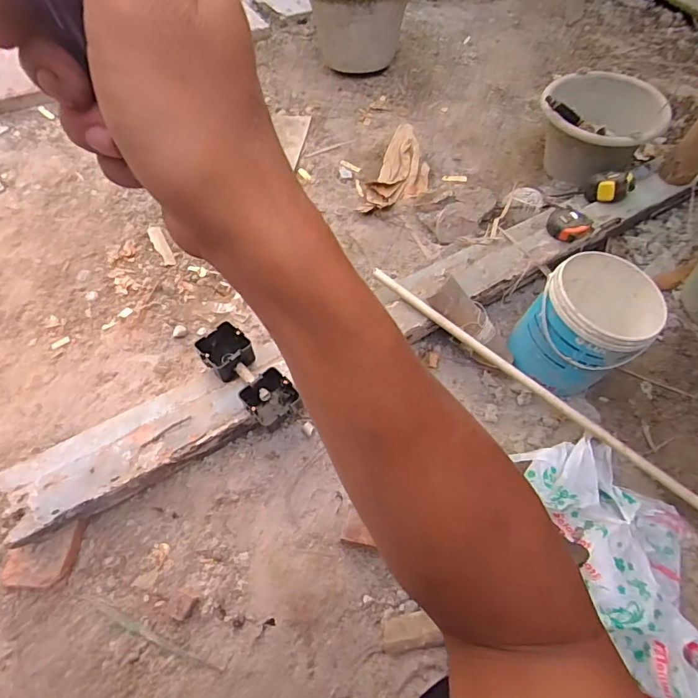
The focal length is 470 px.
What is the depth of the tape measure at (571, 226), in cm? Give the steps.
Opposite edges: (545, 224), (592, 224)
True size ≈ 9.2 cm
Size in pixels = 592 - 545 = 47 px
Distance from the camera = focal length * true size / size in pixels = 470 * 9.2 / 47 = 92.0 cm
